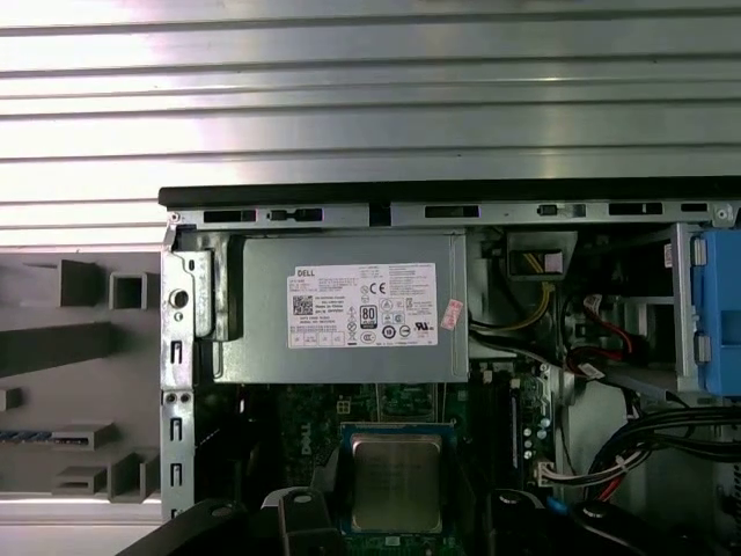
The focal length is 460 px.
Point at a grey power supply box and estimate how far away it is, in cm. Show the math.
Pixel: (359, 307)
Opposite edges: (243, 306), (464, 306)
Size in the image = 464 - 243 = 221 px
True size ~ 11.6 cm
Distance = focal length * true size / size in the image = 460 * 11.6 / 221 = 24.1 cm
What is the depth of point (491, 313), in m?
0.387
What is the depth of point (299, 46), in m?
0.405
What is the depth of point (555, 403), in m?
0.380
